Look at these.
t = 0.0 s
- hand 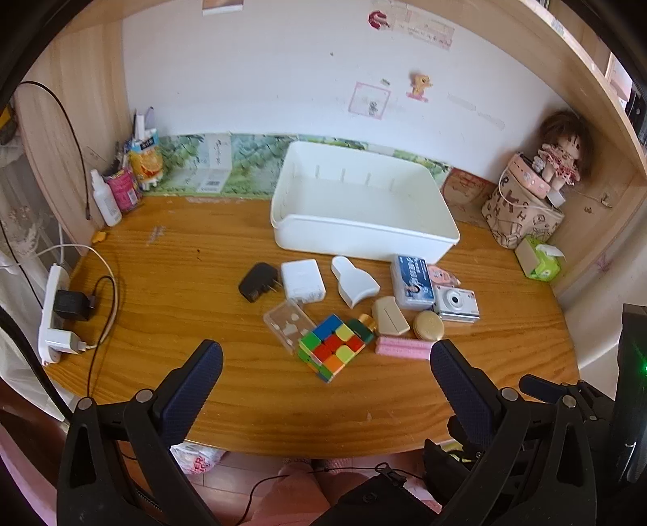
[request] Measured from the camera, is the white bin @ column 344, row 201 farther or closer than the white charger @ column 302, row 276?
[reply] farther
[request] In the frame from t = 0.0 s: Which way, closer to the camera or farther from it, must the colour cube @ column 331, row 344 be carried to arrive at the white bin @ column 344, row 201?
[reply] farther
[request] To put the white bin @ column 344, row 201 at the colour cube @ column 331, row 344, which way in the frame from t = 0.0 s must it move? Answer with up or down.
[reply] down
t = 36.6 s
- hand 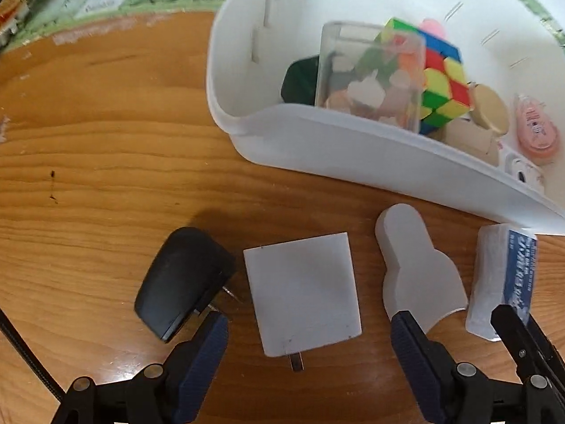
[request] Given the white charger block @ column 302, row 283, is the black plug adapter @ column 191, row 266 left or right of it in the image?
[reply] left
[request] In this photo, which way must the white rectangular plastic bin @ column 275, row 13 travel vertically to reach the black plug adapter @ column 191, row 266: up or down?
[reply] down
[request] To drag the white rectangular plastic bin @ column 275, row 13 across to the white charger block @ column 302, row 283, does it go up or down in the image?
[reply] down
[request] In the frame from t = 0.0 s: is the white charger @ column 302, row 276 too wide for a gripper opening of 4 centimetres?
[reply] yes
